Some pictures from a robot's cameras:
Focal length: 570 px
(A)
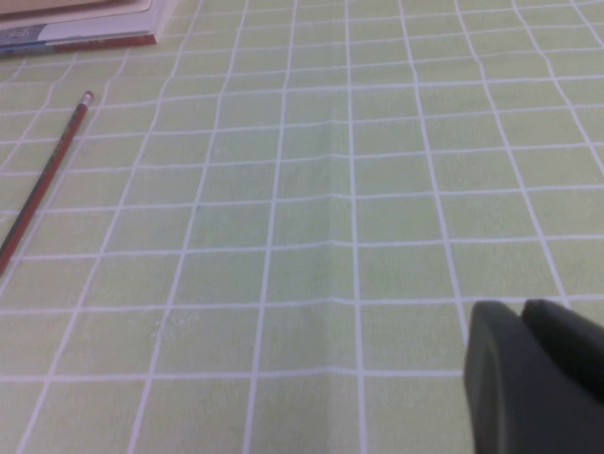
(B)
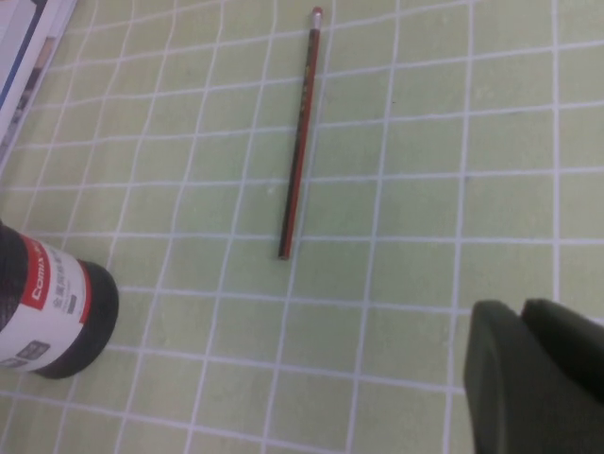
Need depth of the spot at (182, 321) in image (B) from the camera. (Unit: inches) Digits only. 14.3
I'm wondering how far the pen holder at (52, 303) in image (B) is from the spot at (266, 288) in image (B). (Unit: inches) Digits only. 5.0
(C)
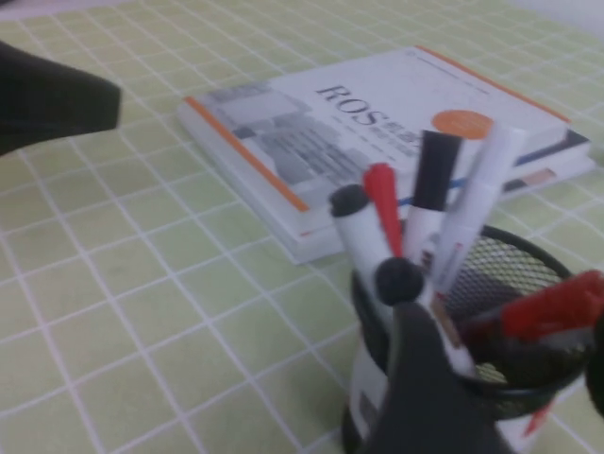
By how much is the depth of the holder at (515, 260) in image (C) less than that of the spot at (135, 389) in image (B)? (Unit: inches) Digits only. 4.4
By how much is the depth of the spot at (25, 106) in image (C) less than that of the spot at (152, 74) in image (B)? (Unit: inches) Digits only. 8.2
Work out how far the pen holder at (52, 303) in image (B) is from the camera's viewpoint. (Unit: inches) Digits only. 13.4
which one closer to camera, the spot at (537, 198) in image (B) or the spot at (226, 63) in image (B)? spot at (537, 198) in image (B)
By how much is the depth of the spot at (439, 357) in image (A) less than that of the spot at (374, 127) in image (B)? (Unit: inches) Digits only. 4.3
